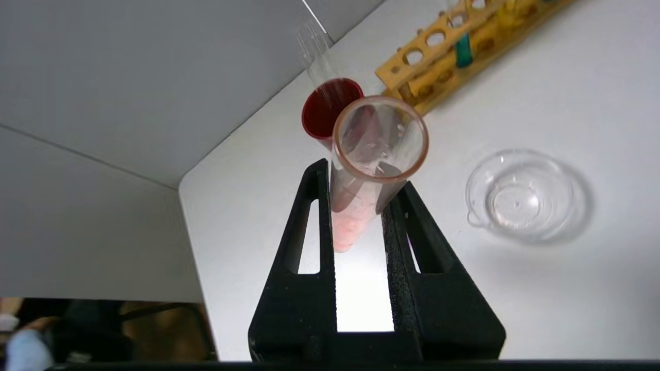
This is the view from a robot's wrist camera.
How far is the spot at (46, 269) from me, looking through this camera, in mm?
About 699mm from the camera.
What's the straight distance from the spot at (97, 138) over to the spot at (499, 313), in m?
That's roughly 0.59m.
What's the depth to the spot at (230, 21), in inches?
Approximately 18in.
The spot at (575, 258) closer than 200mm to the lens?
no
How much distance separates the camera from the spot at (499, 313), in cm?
Roughly 32cm from the viewpoint.
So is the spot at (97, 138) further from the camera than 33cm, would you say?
yes
